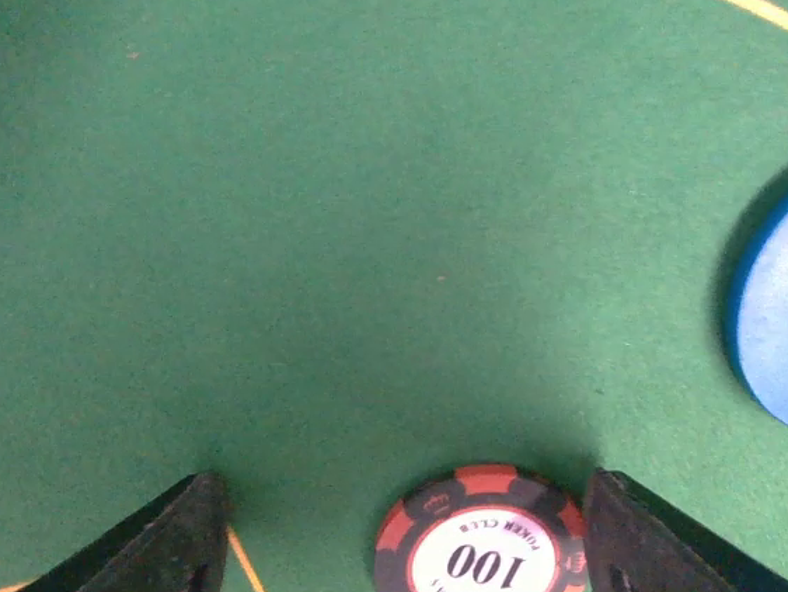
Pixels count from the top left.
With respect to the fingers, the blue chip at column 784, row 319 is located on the right.
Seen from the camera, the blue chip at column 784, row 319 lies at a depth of 0.08 m.
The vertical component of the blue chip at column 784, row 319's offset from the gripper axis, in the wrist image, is 0.03 m up.
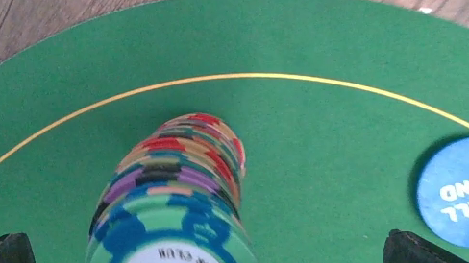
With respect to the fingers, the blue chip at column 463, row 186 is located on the right.
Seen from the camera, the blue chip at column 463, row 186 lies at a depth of 0.16 m.
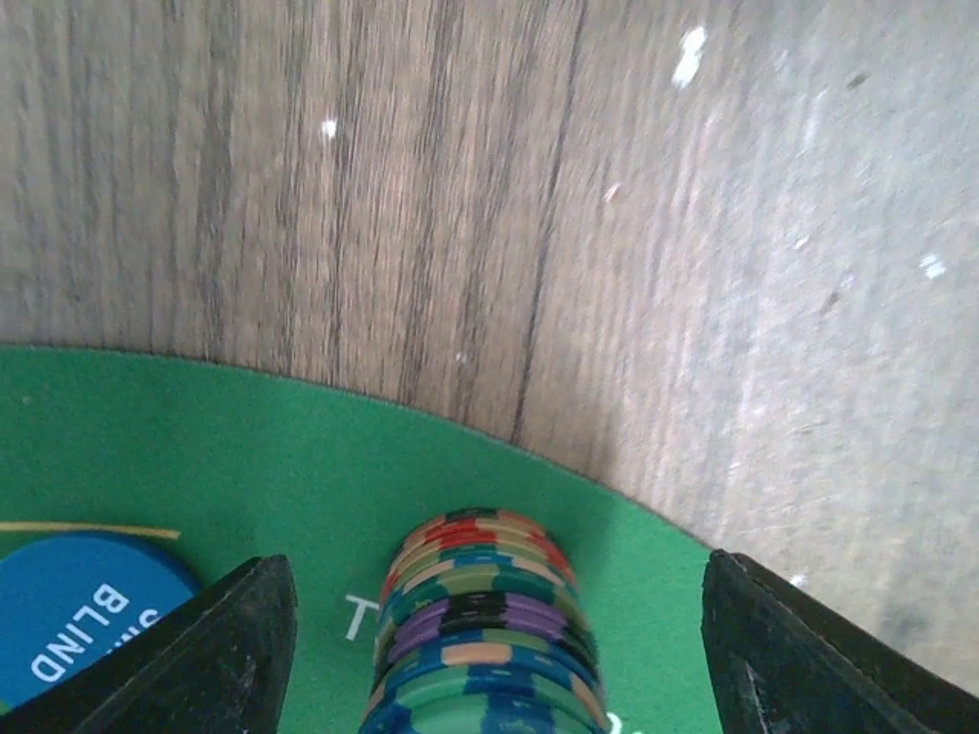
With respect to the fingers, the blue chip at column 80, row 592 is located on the left.
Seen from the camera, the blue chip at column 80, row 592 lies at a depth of 0.12 m.
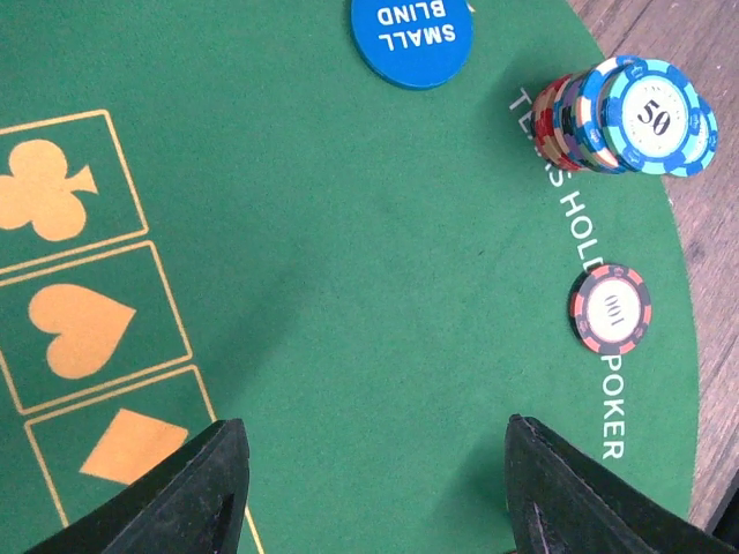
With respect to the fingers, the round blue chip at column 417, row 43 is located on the right.
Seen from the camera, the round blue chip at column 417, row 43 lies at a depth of 0.17 m.
